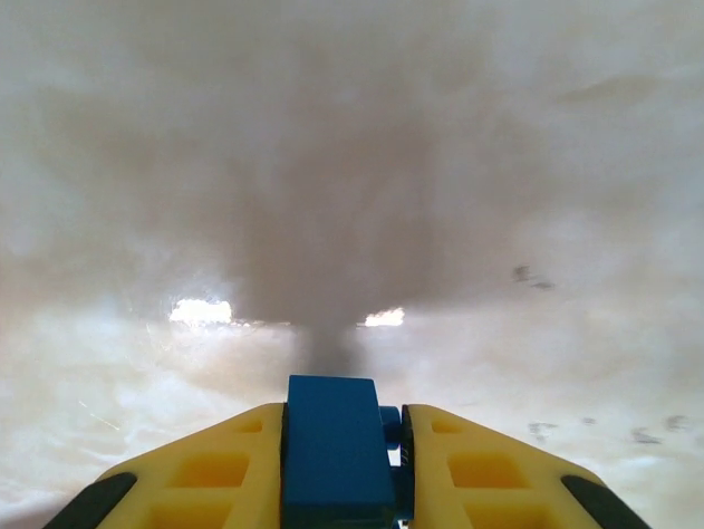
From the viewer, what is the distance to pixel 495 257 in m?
0.112

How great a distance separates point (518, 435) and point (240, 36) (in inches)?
5.28

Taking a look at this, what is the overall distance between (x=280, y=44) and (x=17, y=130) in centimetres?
5.8

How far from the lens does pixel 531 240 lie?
111 mm

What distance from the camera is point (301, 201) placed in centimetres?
10.1

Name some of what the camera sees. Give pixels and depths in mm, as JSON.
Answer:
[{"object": "small blue brick", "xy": [335, 442], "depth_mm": 83}]

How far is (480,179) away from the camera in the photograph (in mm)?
103

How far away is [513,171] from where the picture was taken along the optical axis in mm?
103

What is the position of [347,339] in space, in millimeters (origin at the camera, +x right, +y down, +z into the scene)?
(-1, 20, 117)

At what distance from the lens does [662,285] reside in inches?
4.73

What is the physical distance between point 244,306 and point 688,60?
116 mm

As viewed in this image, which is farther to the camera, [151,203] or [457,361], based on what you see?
[457,361]

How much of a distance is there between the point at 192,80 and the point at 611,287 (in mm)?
116

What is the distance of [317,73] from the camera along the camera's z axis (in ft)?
0.298

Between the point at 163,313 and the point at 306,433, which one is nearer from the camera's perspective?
the point at 306,433

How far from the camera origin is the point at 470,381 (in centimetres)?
12.7

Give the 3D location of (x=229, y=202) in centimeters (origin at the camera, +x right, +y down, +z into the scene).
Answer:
(-2.8, -1.4, 10.0)

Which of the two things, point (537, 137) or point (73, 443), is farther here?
point (73, 443)
